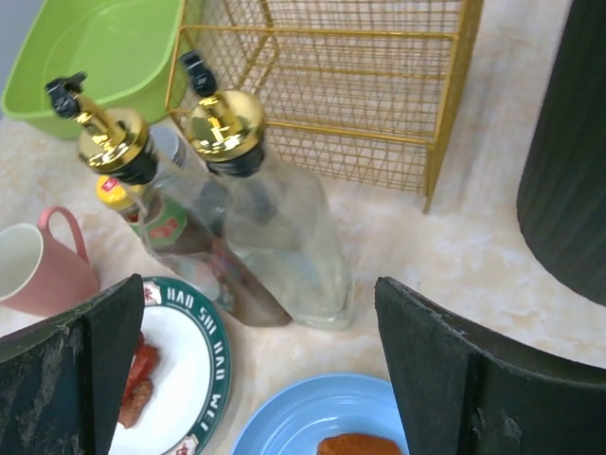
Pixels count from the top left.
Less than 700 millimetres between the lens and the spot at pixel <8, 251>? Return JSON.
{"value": true}
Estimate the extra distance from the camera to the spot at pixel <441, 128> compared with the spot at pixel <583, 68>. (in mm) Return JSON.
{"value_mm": 116}
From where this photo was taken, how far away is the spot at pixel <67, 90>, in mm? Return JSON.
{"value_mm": 156}
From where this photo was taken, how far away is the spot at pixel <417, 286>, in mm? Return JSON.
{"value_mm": 386}
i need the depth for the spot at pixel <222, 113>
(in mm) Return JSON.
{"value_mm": 159}
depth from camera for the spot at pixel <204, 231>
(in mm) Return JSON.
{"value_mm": 236}
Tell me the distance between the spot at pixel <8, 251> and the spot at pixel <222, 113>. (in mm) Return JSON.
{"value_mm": 376}
